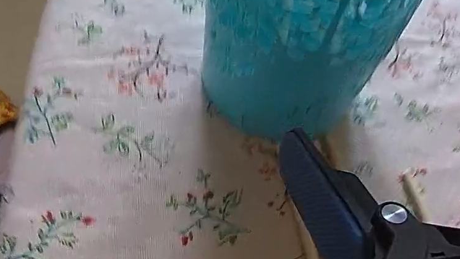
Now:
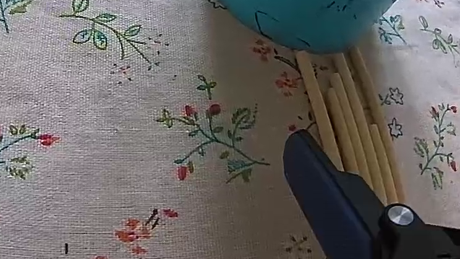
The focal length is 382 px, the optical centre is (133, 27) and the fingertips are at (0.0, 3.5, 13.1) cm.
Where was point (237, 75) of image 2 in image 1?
[227, 167]
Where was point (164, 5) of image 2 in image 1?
[171, 117]
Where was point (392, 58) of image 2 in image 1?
[363, 137]
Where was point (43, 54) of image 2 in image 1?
[82, 159]
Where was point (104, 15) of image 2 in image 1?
[126, 128]
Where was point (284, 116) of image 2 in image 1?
[264, 196]
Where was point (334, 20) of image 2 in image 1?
[303, 118]
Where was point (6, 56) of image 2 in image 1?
[55, 161]
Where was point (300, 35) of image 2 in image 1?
[278, 130]
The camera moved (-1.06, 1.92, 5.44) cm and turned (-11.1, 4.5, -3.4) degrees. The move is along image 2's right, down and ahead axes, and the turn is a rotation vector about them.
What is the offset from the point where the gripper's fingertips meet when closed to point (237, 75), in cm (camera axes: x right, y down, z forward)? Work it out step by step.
Match in image 1: (227, 167)
Lens distortion: too large to triangulate
Estimated depth ≈ 14.9 cm
Right of the camera = (x - centre x) · depth / focal length = (237 - 133) · 14.9 / 382 = 4.1 cm
Down from the camera = (y - centre y) · depth / focal length = (75 - 27) · 14.9 / 382 = 1.9 cm
Offset = (right, down, depth) - fingertips = (4.1, 1.9, 14.9) - (0.0, 3.5, 13.1) = (4.1, -1.6, 1.8) cm
If I closed now, would that point be between the fingertips? no
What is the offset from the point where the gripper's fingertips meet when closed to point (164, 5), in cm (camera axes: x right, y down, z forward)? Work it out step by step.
Match in image 1: (171, 117)
Lens distortion: small
With the camera's turn undone = (171, 117) rotated by (11.1, -4.5, 3.4) degrees = (137, 42)
Shift in y = 42 - 5 = 37 px
Pixels from centre = 42 - 27 = 15 px
Depth = (focal length · move down - pixels from centre · move ahead) / shift = (382 · 1.92 - 15 · 5.44) / 37 = (733.44 - 81.6) / 37 = 651.84 / 37 = 17.6 cm
Right of the camera = (x - centre x) · depth / focal length = (164 - 133) · 17.6 / 382 = 1.4 cm
Down from the camera = (y - centre y) · depth / focal length = (5 - 27) · 17.6 / 382 = -1.0 cm
Offset = (right, down, depth) - fingertips = (1.4, -1.0, 17.6) - (0.0, 3.5, 13.1) = (1.4, -4.5, 4.5) cm
If I closed now, would that point be between the fingertips? no
